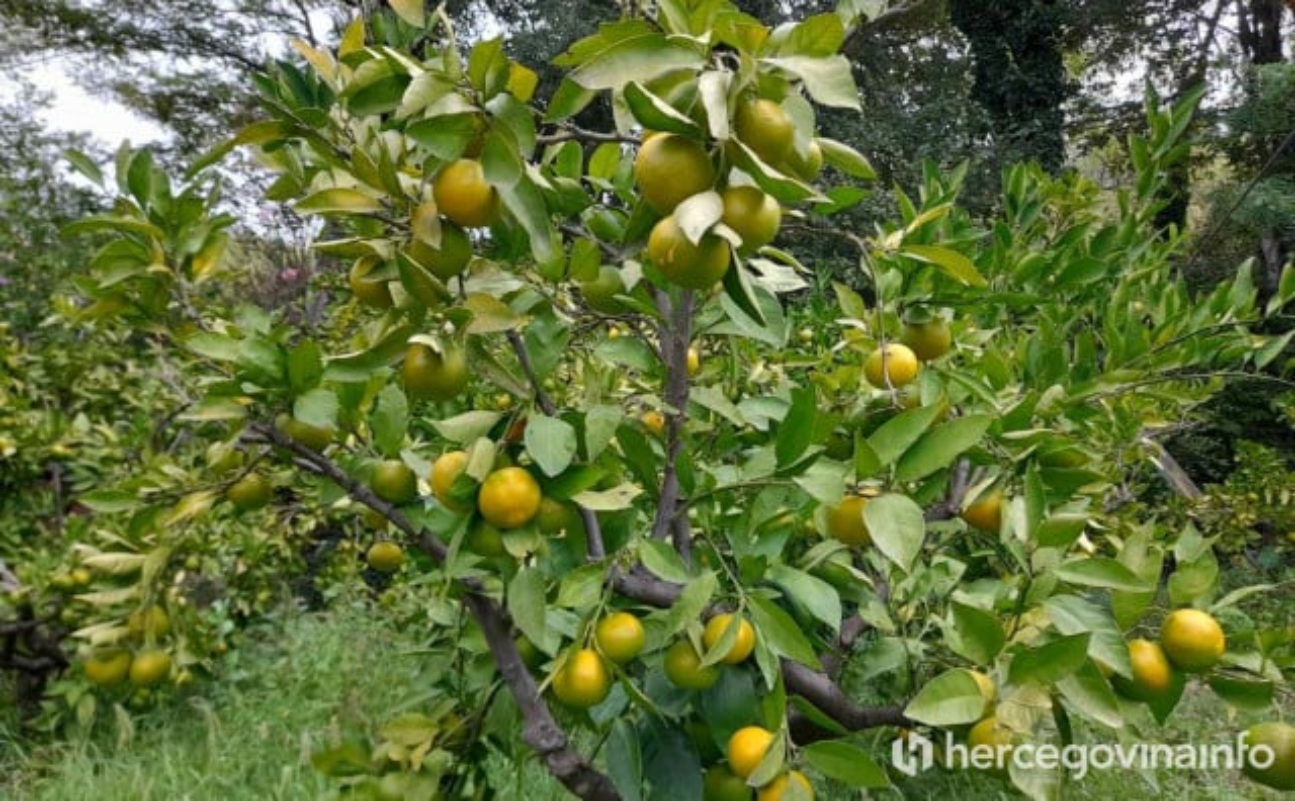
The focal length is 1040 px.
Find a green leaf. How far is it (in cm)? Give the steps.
Pixel: (636, 61)
Opposite edges: (569, 77), (697, 49)
Apparent size = √((697 - 569)² + (77 - 49)²) = 131 px
Physical size ≈ 9.8 cm
Distance from the camera = focal length · physical size / apparent size = 1040 · 9.8 / 131 = 77.8 cm
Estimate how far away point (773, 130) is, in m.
0.774
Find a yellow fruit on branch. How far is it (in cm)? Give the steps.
Pixel: (686, 255)
Opposite edges: (648, 237), (725, 272)
Apparent size = √((725 - 648)² + (272 - 237)²) = 85 px
Physical size ≈ 6.4 cm
Distance from the camera = focal length · physical size / apparent size = 1040 · 6.4 / 85 = 78.3 cm
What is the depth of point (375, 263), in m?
0.948
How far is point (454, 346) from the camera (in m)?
0.933
